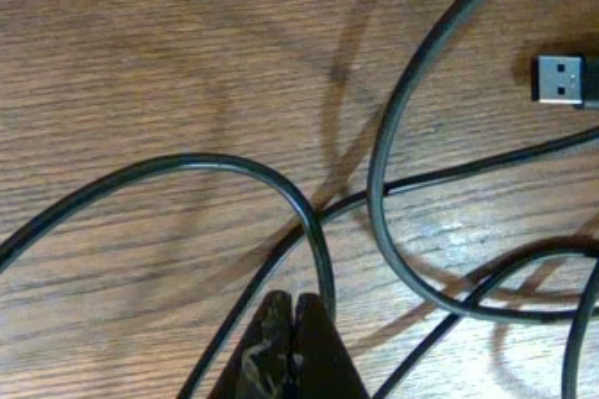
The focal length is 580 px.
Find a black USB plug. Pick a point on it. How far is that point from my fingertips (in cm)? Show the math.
Where the fingertips would meet: at (299, 323), depth ≈ 9.5 cm
Black USB plug: at (583, 81), depth ≈ 15.3 cm
Ahead = object depth - fingertip depth = 15.3 - 9.5 = 5.8 cm
Right of the fingertips ≈ 7.5 cm
Down from the fingertips ≈ -4.3 cm
Total distance = √(ahead² + right² + down²) = √(5.8² + 7.5² + (-4.3)²) = 10.4 cm
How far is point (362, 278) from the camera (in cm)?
16.4
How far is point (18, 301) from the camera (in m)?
0.144
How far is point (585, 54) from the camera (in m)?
0.158
